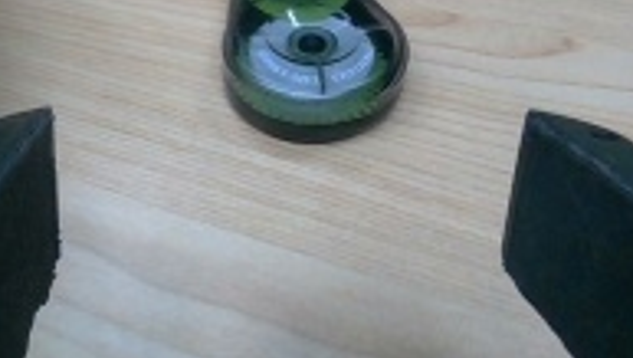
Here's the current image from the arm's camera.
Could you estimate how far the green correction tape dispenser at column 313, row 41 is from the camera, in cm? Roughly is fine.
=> Around 19 centimetres
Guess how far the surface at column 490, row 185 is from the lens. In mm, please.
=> Around 182 millimetres
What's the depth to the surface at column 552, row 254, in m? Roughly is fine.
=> Around 0.10 metres
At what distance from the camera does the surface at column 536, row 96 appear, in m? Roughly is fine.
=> Around 0.20 metres
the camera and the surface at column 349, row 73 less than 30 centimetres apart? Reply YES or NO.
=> YES
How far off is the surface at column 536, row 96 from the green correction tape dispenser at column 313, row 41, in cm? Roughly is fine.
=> Around 6 centimetres
